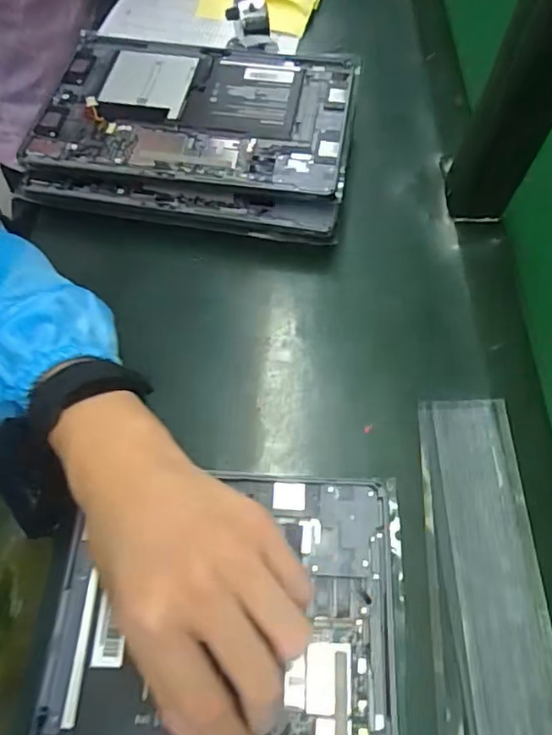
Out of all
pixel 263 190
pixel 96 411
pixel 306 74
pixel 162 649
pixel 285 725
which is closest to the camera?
pixel 162 649

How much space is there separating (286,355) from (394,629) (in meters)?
0.199

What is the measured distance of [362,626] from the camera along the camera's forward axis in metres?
0.288

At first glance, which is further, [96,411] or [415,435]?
[415,435]

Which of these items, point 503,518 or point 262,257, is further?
point 262,257

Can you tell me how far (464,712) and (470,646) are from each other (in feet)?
0.111

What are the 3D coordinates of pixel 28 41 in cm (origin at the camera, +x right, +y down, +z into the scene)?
(-30.6, -40.3, 70.1)

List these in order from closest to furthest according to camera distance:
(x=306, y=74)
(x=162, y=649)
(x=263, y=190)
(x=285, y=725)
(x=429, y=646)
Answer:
(x=162, y=649) → (x=285, y=725) → (x=429, y=646) → (x=263, y=190) → (x=306, y=74)

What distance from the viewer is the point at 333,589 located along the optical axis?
296 millimetres

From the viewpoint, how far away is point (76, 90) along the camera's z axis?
1.686 feet

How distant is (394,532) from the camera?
1.015ft

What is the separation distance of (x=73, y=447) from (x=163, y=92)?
354 millimetres

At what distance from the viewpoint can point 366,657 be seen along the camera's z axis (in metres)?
0.281

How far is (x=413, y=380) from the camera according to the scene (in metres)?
0.411

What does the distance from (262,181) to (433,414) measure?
0.724 ft

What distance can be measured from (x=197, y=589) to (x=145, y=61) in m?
0.488

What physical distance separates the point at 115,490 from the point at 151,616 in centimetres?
6.3

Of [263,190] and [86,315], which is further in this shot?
[263,190]

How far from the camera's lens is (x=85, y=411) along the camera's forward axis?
11.95 inches

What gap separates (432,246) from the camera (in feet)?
1.540

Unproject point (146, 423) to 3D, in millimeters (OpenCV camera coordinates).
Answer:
(-67, 29, 301)

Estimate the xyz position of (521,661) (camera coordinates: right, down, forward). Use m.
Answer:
(0.140, 0.168, 0.330)

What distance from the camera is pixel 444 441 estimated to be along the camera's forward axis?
1.281 ft
